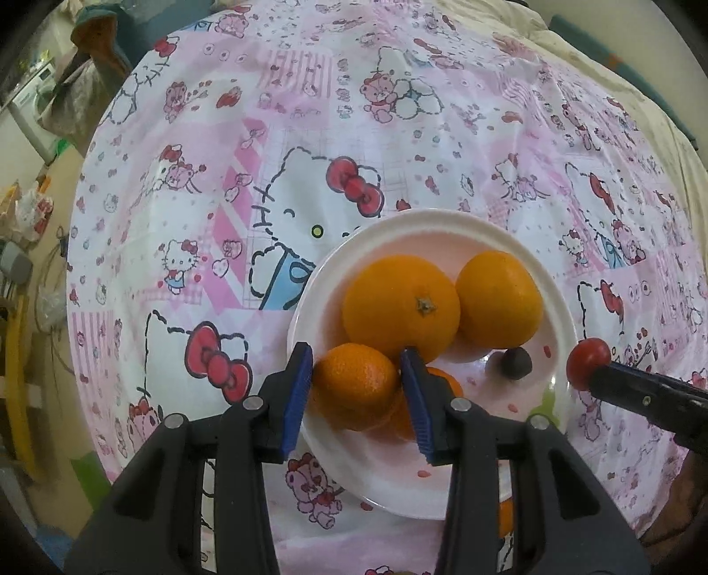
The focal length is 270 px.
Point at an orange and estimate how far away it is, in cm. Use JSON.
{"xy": [402, 302], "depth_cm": 12.4}
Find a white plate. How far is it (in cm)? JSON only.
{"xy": [389, 476], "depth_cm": 12.4}
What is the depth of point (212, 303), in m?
0.145
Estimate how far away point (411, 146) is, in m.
0.211
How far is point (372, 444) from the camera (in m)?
0.136
